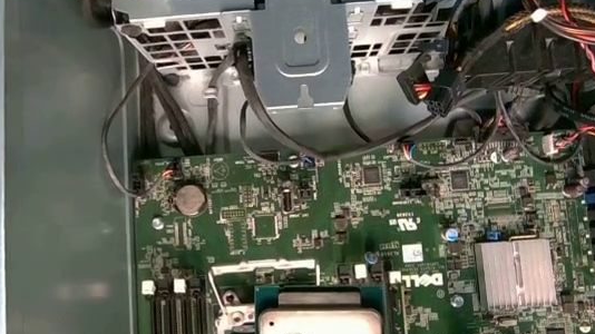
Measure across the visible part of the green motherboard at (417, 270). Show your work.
Real size: about 30.3 cm
Endpoints: (137, 266), (594, 273)
Size in pixels = sqrt((594 - 137)^2 + (273 - 266)^2) = 457 px
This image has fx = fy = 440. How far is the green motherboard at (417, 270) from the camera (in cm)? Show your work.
Depth = focal length * real size / size in pixels = 440 * 30.3 / 457 = 29.2 cm
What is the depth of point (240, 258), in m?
0.295
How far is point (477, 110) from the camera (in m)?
0.303
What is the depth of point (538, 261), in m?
0.278
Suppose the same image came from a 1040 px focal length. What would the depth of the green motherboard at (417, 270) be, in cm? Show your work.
Depth = focal length * real size / size in pixels = 1040 * 30.3 / 457 = 69.0 cm
